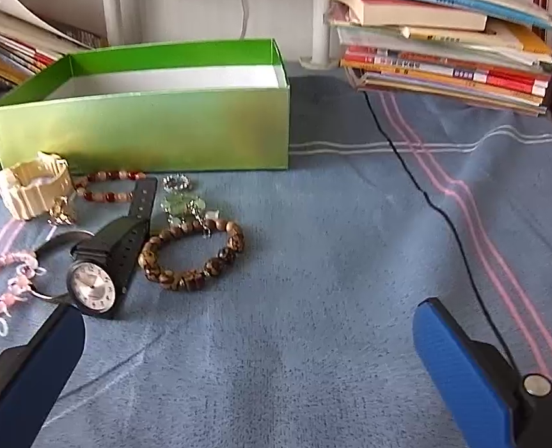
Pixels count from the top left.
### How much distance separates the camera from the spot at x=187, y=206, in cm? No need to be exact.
About 27 cm

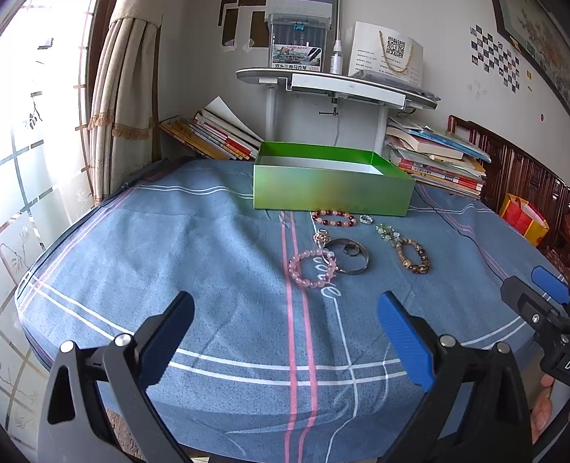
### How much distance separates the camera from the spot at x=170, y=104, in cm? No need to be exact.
About 54 cm

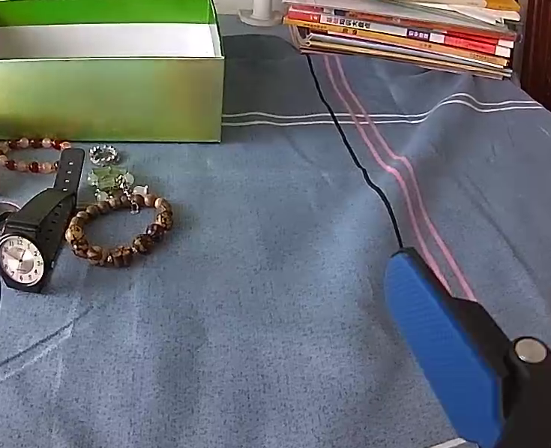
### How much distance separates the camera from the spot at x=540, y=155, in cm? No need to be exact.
About 40 cm

